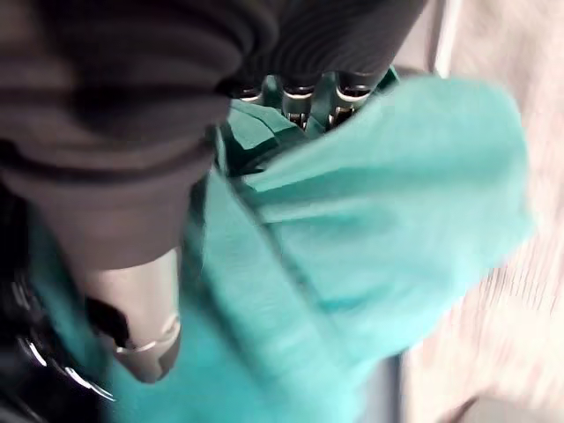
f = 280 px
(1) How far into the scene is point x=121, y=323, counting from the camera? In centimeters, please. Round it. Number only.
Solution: 7
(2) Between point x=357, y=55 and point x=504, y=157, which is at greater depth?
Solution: point x=504, y=157
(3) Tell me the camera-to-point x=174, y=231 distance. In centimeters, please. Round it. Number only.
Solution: 7
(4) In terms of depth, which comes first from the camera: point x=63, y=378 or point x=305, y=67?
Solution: point x=305, y=67
